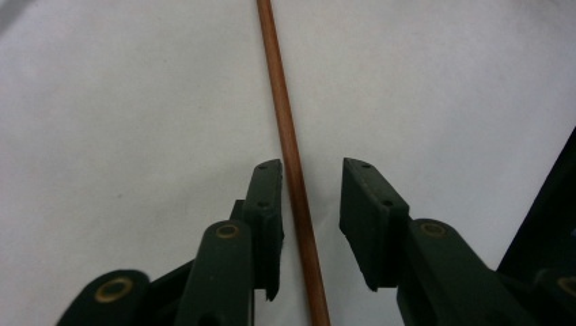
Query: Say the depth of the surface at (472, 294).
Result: 5.1 centimetres
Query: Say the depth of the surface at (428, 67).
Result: 13.2 centimetres
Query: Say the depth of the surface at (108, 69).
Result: 11.6 centimetres
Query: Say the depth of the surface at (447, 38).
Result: 13.4 centimetres
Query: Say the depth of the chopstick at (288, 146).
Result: 12.0 centimetres
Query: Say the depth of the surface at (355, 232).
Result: 8.8 centimetres
